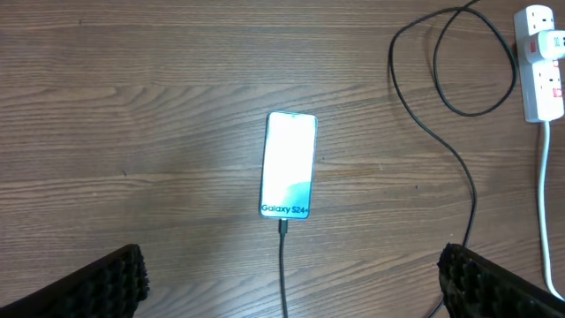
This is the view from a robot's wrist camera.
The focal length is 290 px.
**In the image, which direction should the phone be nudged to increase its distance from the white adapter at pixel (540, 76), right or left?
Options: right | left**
left

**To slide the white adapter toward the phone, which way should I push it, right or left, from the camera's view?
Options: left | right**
left

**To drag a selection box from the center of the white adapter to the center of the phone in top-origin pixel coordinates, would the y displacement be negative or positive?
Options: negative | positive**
positive

